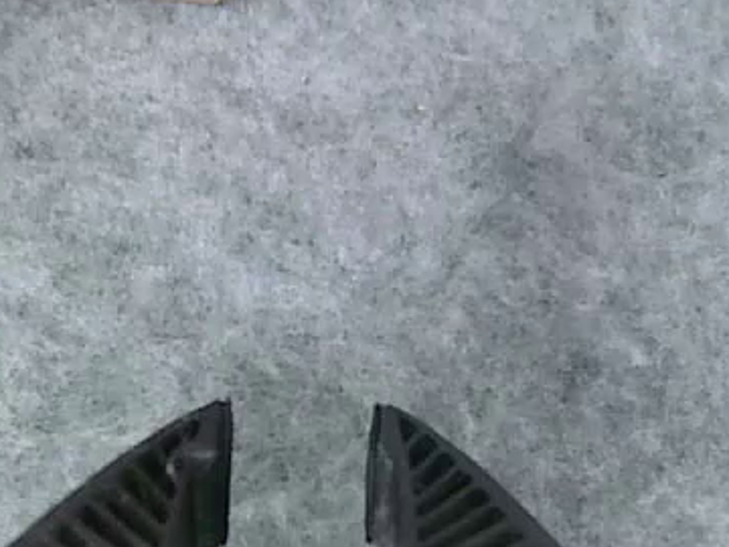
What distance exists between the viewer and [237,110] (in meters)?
0.161

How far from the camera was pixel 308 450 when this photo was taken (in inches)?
5.85

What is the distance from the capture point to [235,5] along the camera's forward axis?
16.5 centimetres

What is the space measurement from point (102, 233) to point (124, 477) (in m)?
0.053

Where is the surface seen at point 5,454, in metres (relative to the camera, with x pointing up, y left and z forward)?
(-0.028, 0.056, 0.141)

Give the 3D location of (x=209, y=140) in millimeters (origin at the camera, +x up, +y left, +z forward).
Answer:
(23, 27, 158)

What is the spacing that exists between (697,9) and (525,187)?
0.177 ft

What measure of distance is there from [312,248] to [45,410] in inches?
2.01

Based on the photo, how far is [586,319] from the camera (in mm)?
164

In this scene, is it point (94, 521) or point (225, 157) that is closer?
point (94, 521)

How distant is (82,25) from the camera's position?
159mm

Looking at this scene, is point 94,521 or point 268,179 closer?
point 94,521

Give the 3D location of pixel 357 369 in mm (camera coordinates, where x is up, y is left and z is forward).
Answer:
(-16, 1, 153)

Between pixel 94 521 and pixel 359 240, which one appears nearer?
pixel 94 521

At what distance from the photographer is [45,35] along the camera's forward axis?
15.8 cm

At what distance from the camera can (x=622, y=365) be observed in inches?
6.44

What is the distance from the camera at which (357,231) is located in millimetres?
159

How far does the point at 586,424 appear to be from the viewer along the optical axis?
0.160 meters

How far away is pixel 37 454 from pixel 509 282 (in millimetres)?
84

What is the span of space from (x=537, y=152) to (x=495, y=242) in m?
0.020

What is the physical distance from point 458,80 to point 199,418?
8.2 cm
